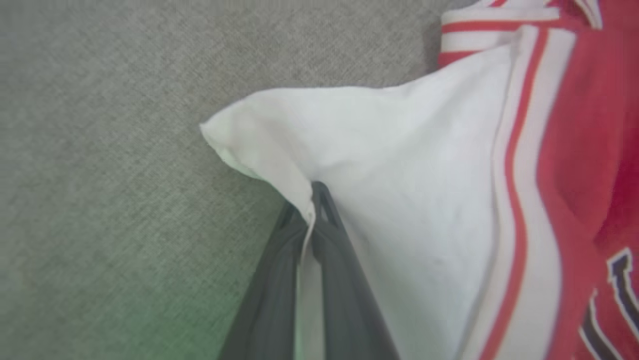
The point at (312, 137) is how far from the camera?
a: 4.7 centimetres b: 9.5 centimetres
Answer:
b
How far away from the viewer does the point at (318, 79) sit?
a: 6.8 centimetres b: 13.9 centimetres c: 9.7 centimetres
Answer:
c
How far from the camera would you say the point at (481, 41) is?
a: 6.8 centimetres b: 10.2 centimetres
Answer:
b
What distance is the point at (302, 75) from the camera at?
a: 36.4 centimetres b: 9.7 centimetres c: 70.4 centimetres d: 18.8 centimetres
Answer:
b
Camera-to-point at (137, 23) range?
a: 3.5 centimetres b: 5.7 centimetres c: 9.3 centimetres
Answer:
c
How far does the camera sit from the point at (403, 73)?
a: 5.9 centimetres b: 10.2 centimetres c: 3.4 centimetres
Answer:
b
